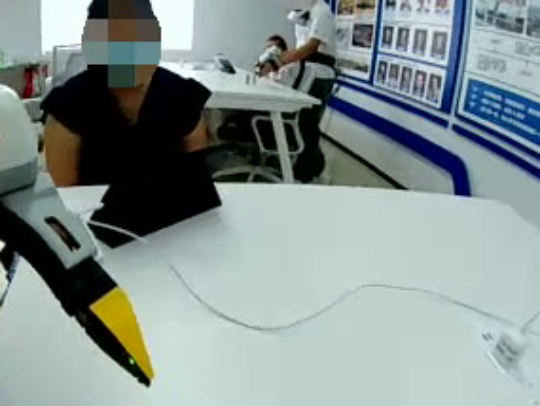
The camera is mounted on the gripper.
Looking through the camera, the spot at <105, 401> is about 29 cm away.
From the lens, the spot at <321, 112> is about 280 cm away.
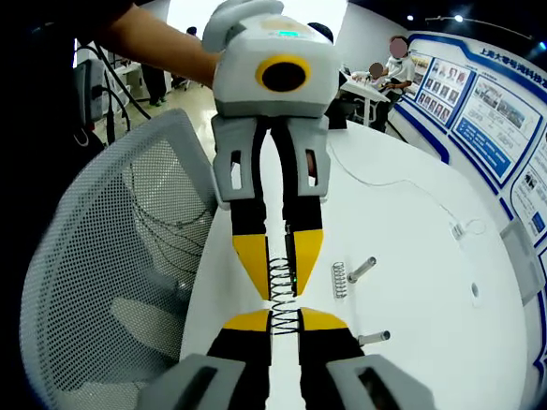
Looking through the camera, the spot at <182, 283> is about 26 cm away.
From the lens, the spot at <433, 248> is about 32 cm away.
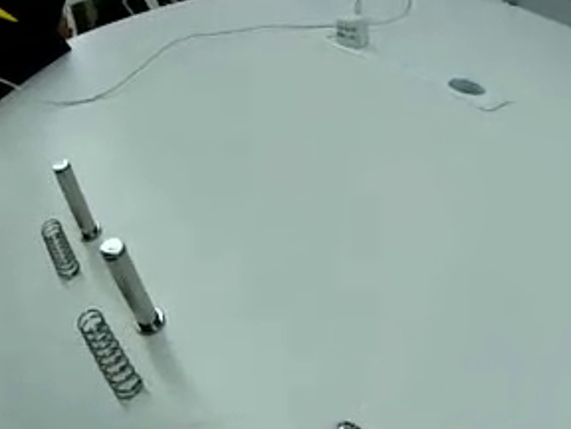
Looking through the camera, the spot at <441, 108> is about 37 cm away.
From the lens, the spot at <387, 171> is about 29 cm away.
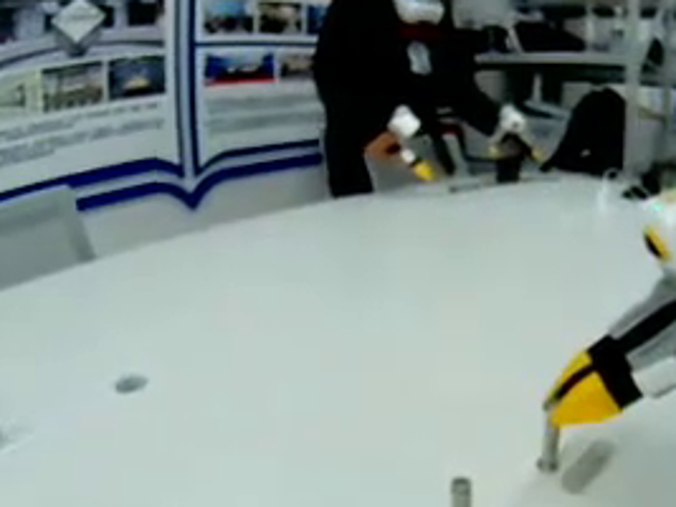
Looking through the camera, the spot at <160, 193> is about 233 cm away.
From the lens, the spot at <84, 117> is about 201 cm away.
